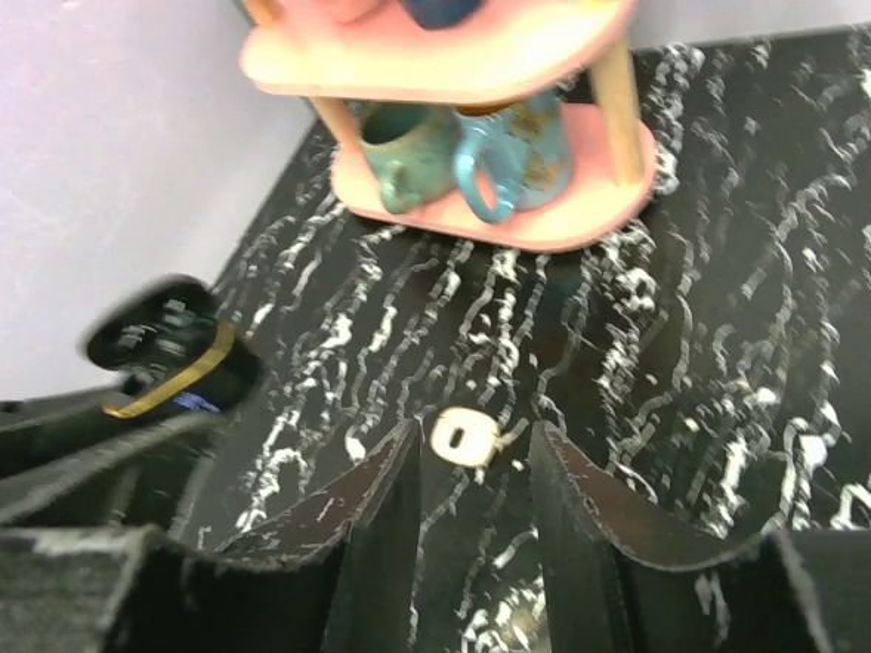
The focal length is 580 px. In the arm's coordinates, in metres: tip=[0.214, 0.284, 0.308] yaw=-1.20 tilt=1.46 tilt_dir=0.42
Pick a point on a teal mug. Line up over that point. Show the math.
Teal mug: at (513, 144)
Spot straight below the gripper: (655, 615)
Offset right in the image ≈ -0.038 m
Offset up in the image ≈ 0.347 m
Image right, in the arm's axes = (cos(yaw), sin(yaw)) = (cos(-1.20), sin(-1.20)) = (0.362, -0.932)
Image up, in the arm's axes = (-sin(yaw), cos(yaw)) = (0.932, 0.362)
Move = offset right × image right + offset up × image up = -0.038 × (0.362, -0.932) + 0.347 × (0.932, 0.362) = (0.310, 0.161) m
New position = tip + move = (0.214, 0.284) + (0.310, 0.161) = (0.524, 0.445) m
Distance to move = √(0.310² + 0.161²) = 0.349 m
Lined up before moving (within 0.02 m)? 0.349 ≥ 0.02, so no
